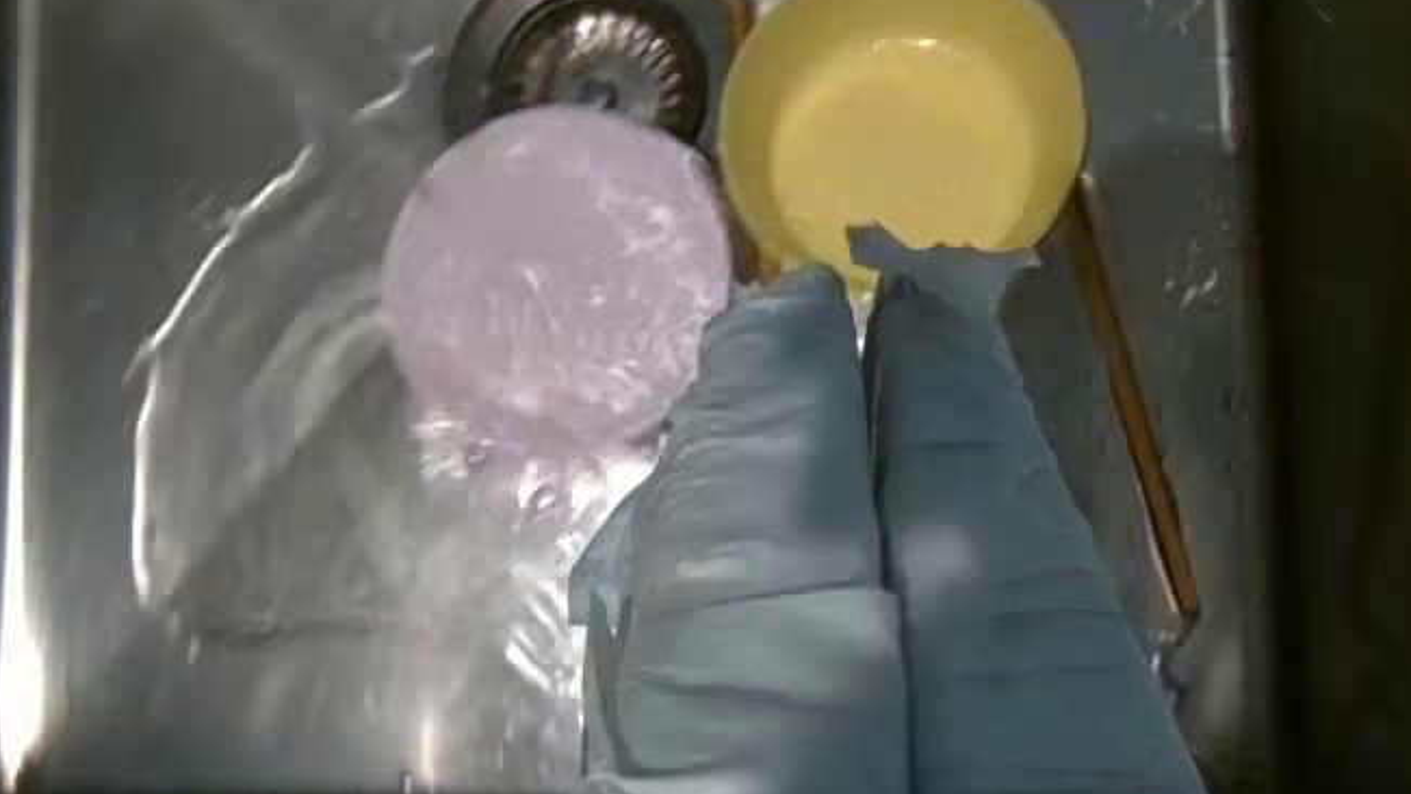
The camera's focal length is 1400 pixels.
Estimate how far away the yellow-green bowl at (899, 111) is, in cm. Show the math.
Physical span ~ 12.3 cm
Edge pixels: (719, 151), (1077, 72)
Apparent span = sqrt((1077 - 719)**2 + (151 - 72)**2) = 367 px
Distance = focal length * physical span / apparent span = 1400 * 12.3 / 367 = 46.9 cm
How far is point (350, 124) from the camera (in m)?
0.543
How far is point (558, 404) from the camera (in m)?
0.489
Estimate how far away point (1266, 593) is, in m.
0.473
